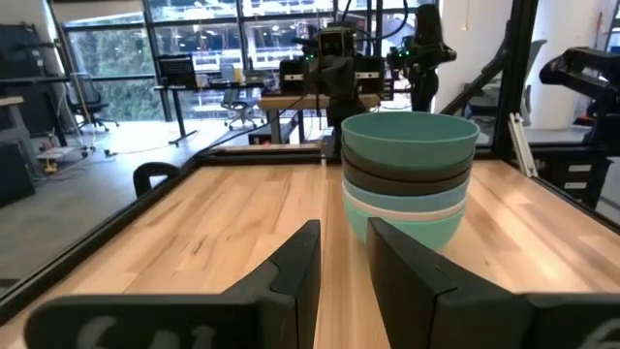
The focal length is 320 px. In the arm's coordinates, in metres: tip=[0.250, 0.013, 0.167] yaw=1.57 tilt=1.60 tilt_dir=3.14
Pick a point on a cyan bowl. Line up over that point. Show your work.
Cyan bowl: at (438, 202)
Where the gripper would land: below the picture
Gap right in the picture ≈ 0.114 m
Gap up in the picture ≈ 0.196 m
Picture right, in the arm's axes = (cos(yaw), sin(yaw)) = (cos(1.57), sin(1.57)) = (0.001, 1.000)
Picture up, in the arm's axes = (-sin(yaw), cos(yaw)) = (-1.000, 0.001)
Move = gap right × picture right + gap up × picture up = 0.114 × (0.001, 1.000) + 0.196 × (-1.000, 0.001) = (-0.196, 0.114) m
Target = tip + move = (0.250, 0.013) + (-0.196, 0.114) = (0.054, 0.127) m
Length of the move = √((-0.196)² + 0.114²) = 0.227 m
Lined up before moving (within 0.02 m)? 0.227 ≥ 0.02, so no
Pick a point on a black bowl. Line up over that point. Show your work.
Black bowl: at (380, 170)
Where the gripper would land: below the picture
Gap right in the picture ≈ 0.056 m
Gap up in the picture ≈ 0.207 m
Picture right, in the arm's axes = (cos(yaw), sin(yaw)) = (cos(1.57), sin(1.57)) = (0.001, 1.000)
Picture up, in the arm's axes = (-sin(yaw), cos(yaw)) = (-1.000, 0.001)
Move = gap right × picture right + gap up × picture up = 0.056 × (0.001, 1.000) + 0.207 × (-1.000, 0.001) = (-0.207, 0.056) m
Target = tip + move = (0.250, 0.013) + (-0.207, 0.056) = (0.043, 0.069) m
Length of the move = √((-0.207)² + 0.056²) = 0.214 m
Lined up before moving (within 0.02 m)? 0.214 ≥ 0.02, so no
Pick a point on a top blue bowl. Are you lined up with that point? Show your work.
Top blue bowl: at (388, 145)
Where the gripper would land: below the picture
Gap right in the picture ≈ 0.062 m
Gap up in the picture ≈ 0.198 m
Picture right, in the arm's axes = (cos(yaw), sin(yaw)) = (cos(1.57), sin(1.57)) = (0.001, 1.000)
Picture up, in the arm's axes = (-sin(yaw), cos(yaw)) = (-1.000, 0.001)
Move = gap right × picture right + gap up × picture up = 0.062 × (0.001, 1.000) + 0.198 × (-1.000, 0.001) = (-0.198, 0.062) m
Target = tip + move = (0.250, 0.013) + (-0.198, 0.062) = (0.052, 0.075) m
Length of the move = √((-0.198)² + 0.062²) = 0.207 m
Lined up (within 0.02 m)? 0.207 ≥ 0.02, so no
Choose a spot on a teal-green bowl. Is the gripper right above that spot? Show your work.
Teal-green bowl: at (431, 233)
Where the gripper would land: below the picture
Gap right in the picture ≈ 0.110 m
Gap up in the picture ≈ 0.197 m
Picture right, in the arm's axes = (cos(yaw), sin(yaw)) = (cos(1.57), sin(1.57)) = (0.001, 1.000)
Picture up, in the arm's axes = (-sin(yaw), cos(yaw)) = (-1.000, 0.001)
Move = gap right × picture right + gap up × picture up = 0.110 × (0.001, 1.000) + 0.197 × (-1.000, 0.001) = (-0.197, 0.110) m
Target = tip + move = (0.250, 0.013) + (-0.197, 0.110) = (0.053, 0.123) m
Length of the move = √((-0.197)² + 0.110²) = 0.226 m
Lined up (within 0.02 m)? 0.226 ≥ 0.02, so no
